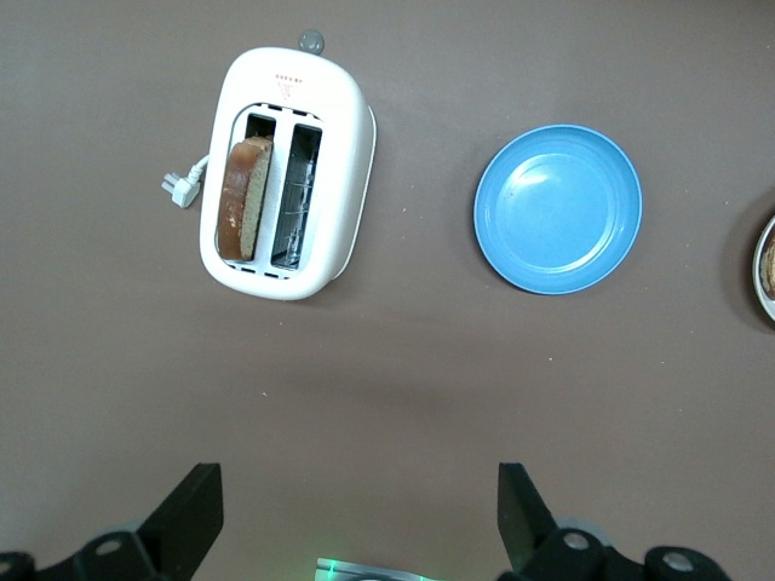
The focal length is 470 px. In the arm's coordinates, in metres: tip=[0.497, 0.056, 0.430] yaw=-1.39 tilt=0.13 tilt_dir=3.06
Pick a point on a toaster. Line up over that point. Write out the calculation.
Toaster: at (292, 97)
Where the gripper would land: (395, 270)
Gap right in the picture ~ -0.080 m
Gap up in the picture ~ 0.177 m
Picture right, in the arm's axes = (cos(yaw), sin(yaw)) = (cos(-1.39), sin(-1.39)) = (0.180, -0.984)
Picture up, in the arm's axes = (-sin(yaw), cos(yaw)) = (0.984, 0.180)
Move = gap right * picture right + gap up * picture up = -0.080 * (0.180, -0.984) + 0.177 * (0.984, 0.180) = (0.160, 0.111) m
New position = tip + move = (0.497, 0.056) + (0.160, 0.111) = (0.657, 0.167) m
Distance to move = sqrt(0.160**2 + 0.111**2) = 0.195 m
Lined up to begin with (within 0.02 m)? 0.195 >= 0.02, so no
